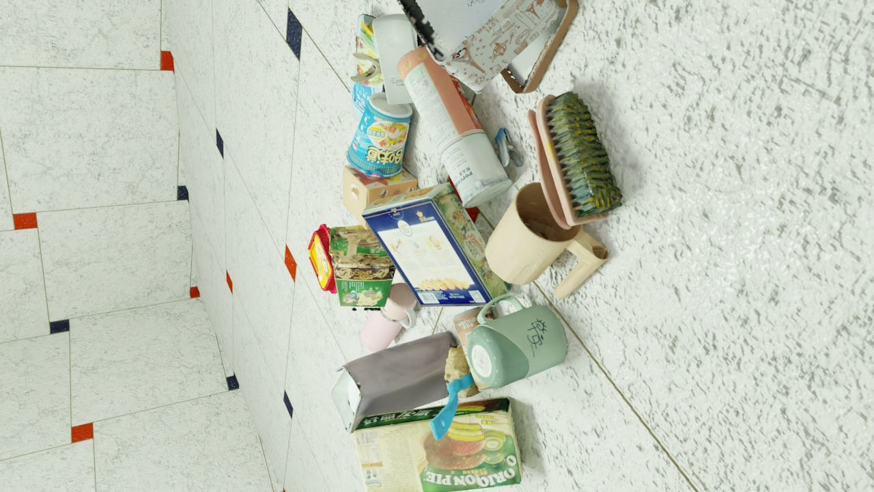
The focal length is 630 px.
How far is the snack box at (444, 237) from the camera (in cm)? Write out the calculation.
Opposite edges: (405, 193), (474, 305)
Physical span ≈ 19.0 cm
Span in the image = √((474 − 405)² + (305 − 193)²) = 132 px
Distance = focal length × physical span / span in the image = 630 × 19.0 / 132 = 90.7 cm
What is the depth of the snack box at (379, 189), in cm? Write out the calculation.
Opposite edges: (342, 188), (417, 188)
Physical span ≈ 12.6 cm
Span in the image = 417 − 342 = 75 px
Distance = focal length × physical span / span in the image = 630 × 12.6 / 75 = 105.8 cm
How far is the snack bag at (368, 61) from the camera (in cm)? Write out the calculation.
Opposite edges: (359, 16), (362, 115)
Physical span ≈ 16.7 cm
Span in the image = √((362 − 359)² + (115 − 16)²) = 99 px
Distance = focal length × physical span / span in the image = 630 × 16.7 / 99 = 106.3 cm
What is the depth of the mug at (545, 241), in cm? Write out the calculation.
Opposite edges: (503, 214), (578, 287)
Physical span ≈ 12.4 cm
Span in the image = √((578 − 503)² + (287 − 214)²) = 105 px
Distance = focal length × physical span / span in the image = 630 × 12.4 / 105 = 74.4 cm
